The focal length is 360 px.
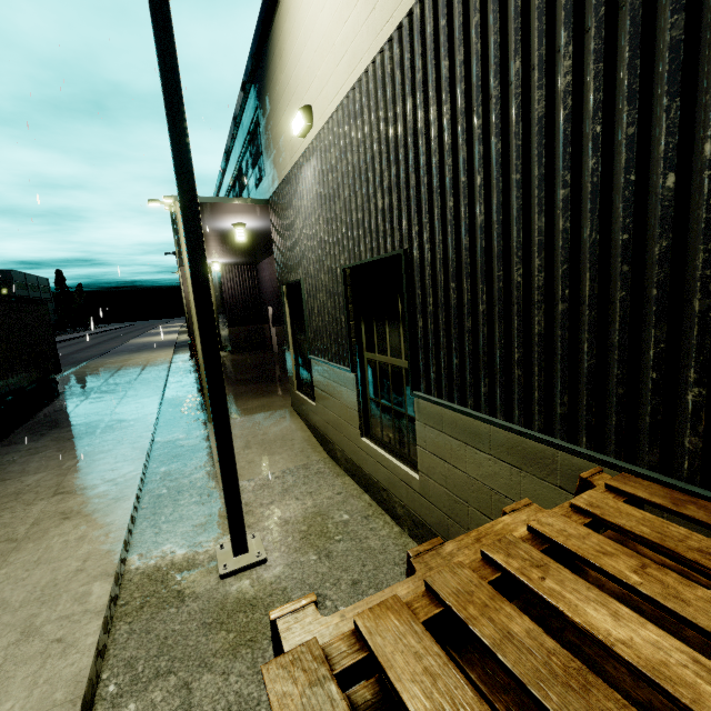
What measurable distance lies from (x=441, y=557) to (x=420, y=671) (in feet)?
1.85

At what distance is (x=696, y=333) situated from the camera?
165 cm

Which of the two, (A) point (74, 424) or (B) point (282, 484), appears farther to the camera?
(A) point (74, 424)

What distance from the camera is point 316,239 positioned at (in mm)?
5844

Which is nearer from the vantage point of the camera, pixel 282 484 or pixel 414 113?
pixel 414 113

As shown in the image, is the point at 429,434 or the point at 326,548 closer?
the point at 429,434

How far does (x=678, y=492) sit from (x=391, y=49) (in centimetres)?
411

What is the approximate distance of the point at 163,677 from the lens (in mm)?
2957

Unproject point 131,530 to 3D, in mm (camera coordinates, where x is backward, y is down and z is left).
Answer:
(-4926, 2424, 3102)

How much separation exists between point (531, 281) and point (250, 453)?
6.14 m

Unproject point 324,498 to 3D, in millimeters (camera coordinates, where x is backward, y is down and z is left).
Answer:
(-5426, 2179, 466)

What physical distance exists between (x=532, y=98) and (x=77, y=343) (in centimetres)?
6018

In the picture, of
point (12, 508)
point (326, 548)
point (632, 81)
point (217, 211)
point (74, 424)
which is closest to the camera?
point (632, 81)

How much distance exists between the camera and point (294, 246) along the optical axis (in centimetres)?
691

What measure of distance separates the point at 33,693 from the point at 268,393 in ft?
26.1

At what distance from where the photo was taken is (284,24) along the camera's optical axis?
5734 millimetres

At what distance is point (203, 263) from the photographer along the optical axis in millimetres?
3688

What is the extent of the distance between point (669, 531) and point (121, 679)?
4085 millimetres

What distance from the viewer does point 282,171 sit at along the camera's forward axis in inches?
273

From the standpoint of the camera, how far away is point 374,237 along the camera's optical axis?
4.14 metres

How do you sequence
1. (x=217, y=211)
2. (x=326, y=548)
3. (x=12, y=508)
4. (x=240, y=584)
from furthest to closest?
1. (x=217, y=211)
2. (x=12, y=508)
3. (x=326, y=548)
4. (x=240, y=584)

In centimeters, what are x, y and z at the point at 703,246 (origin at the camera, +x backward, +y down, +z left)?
(-159, -49, -155)

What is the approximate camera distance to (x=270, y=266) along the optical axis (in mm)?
17344
